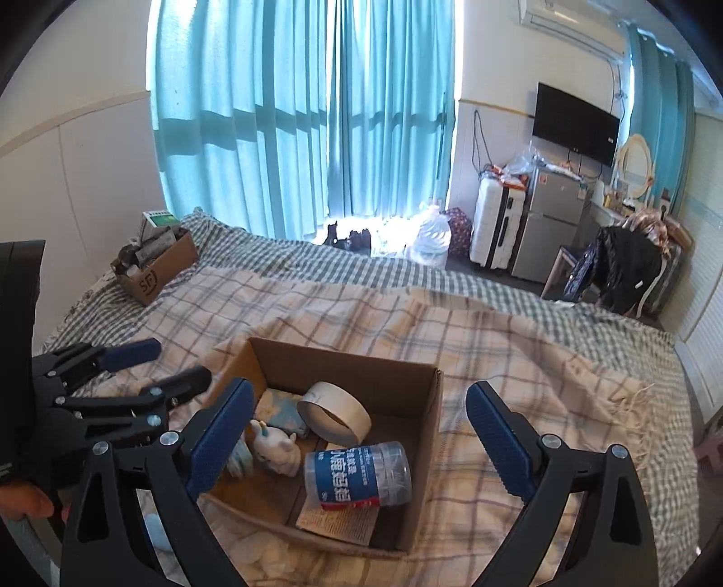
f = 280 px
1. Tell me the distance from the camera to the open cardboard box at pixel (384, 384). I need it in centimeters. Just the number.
29.3
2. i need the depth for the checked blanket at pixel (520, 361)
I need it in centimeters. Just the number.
34.4
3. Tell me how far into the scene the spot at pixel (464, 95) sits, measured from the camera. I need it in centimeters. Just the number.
147.2
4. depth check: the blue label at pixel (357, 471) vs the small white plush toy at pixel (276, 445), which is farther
small white plush toy
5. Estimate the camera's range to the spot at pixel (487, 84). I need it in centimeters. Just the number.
135.0
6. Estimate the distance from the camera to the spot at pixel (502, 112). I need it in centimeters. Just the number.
144.4
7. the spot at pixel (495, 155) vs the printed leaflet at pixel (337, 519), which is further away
spot at pixel (495, 155)
